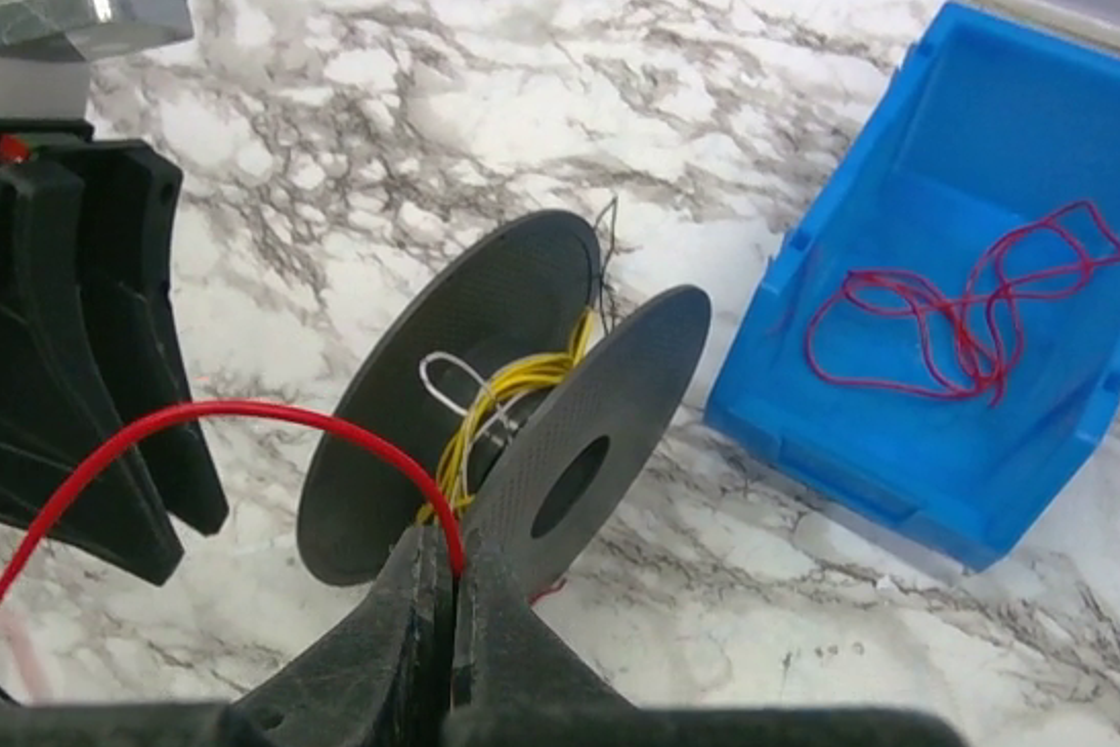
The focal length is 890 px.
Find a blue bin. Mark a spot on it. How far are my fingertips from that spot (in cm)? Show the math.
Where the fingertips would meet: pixel (460, 548), depth ≈ 14.9 cm
Blue bin: pixel (1020, 123), depth ≈ 47.1 cm
Forward = object depth - fingertip depth = 47.1 - 14.9 = 32.2 cm
Right of the fingertips ≈ 28.8 cm
Down from the fingertips ≈ -18.6 cm
Straight-line distance = sqrt(forward^2 + right^2 + down^2) = sqrt(32.2^2 + 28.8^2 + (-18.6)^2) = 47.0 cm
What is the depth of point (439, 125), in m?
0.605
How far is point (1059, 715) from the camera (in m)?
0.419
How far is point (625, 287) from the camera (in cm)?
53.7
